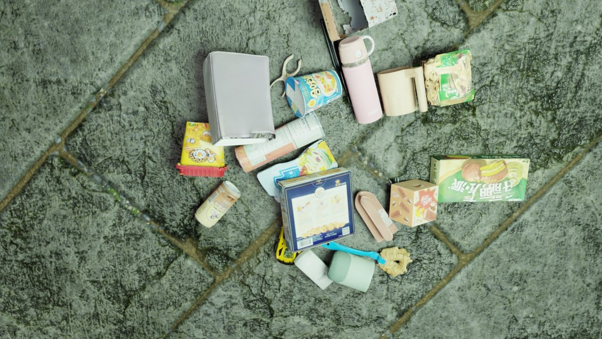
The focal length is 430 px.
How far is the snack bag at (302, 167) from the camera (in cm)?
108.4
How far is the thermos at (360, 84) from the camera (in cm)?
101.1
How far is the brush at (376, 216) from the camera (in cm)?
111.6
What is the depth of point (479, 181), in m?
1.087
